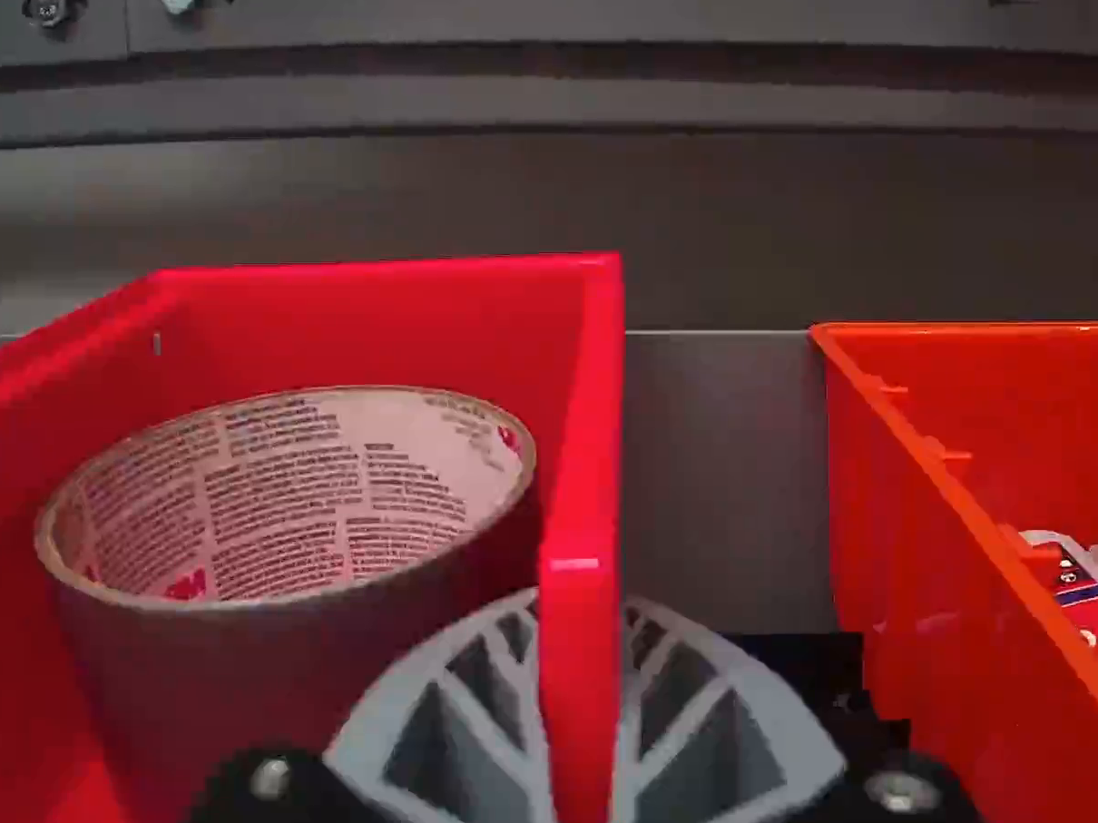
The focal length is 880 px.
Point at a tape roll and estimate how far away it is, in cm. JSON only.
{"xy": [254, 554], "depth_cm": 17.9}
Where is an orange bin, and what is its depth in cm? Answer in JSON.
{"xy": [1053, 392], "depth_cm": 20.0}
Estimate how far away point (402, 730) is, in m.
0.078
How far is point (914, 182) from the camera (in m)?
0.336
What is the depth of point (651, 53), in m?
0.217
